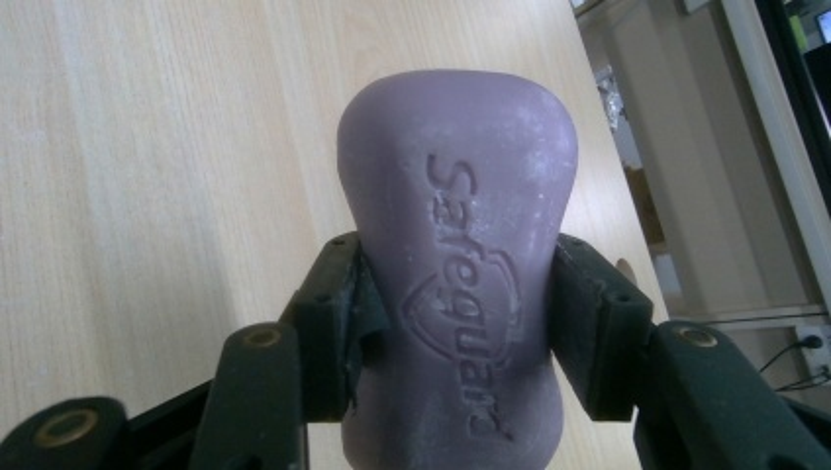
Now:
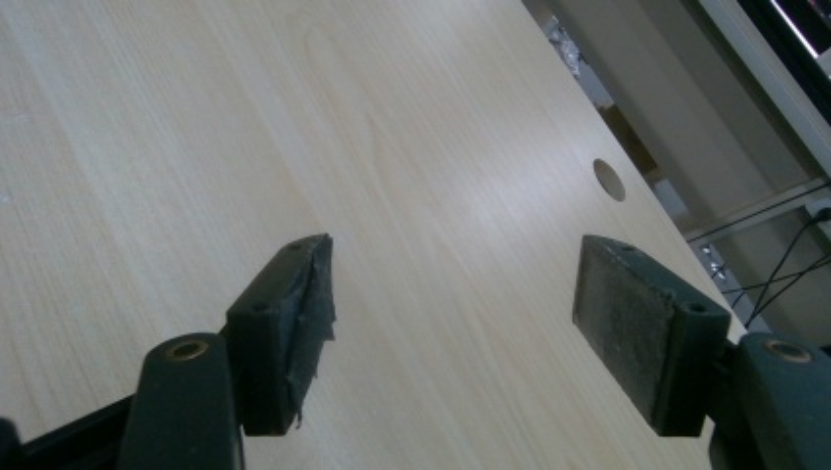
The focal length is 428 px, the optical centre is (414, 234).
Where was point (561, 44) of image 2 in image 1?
[608, 93]
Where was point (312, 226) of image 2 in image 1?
hidden
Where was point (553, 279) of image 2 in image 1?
hidden
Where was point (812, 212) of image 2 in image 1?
[800, 336]
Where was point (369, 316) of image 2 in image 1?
hidden
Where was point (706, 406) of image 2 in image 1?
on the gripper
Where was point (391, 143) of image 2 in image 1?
hidden
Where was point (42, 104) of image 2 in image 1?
[66, 121]
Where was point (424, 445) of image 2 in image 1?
out of view
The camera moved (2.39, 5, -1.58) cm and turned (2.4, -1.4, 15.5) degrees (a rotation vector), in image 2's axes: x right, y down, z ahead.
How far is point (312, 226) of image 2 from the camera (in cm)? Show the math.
Same point in image 1: hidden, so can't triangulate
Depth by eye ≈ 20.6 cm
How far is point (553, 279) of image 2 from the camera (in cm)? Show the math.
Same point in image 1: hidden, so can't triangulate
Depth by eye ≈ 30.0 cm
